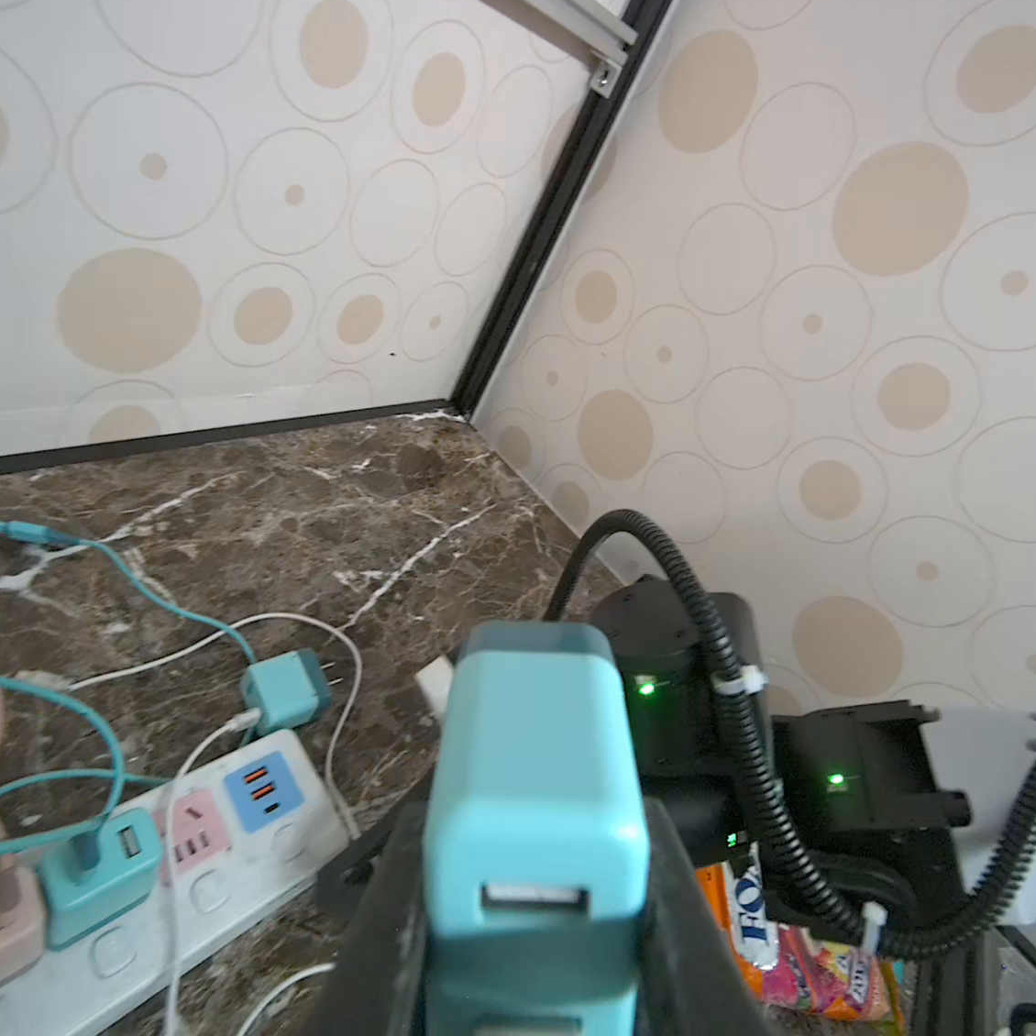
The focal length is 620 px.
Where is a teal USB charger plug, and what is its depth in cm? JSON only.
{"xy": [535, 794], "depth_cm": 7.0}
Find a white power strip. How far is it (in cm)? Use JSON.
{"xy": [225, 851], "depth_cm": 31.8}
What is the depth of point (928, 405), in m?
0.568
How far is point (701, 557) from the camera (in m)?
0.728
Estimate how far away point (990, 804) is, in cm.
22.1
